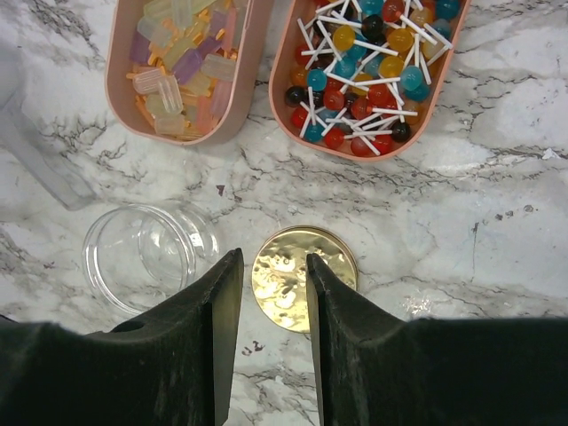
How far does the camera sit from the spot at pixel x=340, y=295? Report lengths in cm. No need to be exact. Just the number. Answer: 10
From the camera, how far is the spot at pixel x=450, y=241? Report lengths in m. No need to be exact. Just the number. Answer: 0.25
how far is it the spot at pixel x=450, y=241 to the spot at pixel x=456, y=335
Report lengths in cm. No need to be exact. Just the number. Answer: 24
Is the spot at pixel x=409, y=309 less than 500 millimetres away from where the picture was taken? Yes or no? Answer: yes
